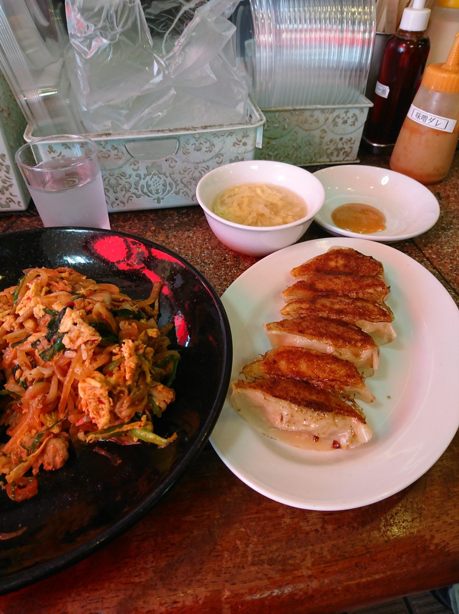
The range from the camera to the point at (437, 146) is 44.3 cm.
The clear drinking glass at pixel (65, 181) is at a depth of 35.1 cm.
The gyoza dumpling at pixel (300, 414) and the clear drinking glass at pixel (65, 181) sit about 24.9 cm from each other.
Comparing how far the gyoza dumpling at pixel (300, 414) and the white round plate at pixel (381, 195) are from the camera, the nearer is the gyoza dumpling.
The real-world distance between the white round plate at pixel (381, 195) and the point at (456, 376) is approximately 22.6 cm.
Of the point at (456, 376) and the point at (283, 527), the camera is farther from the point at (456, 376).
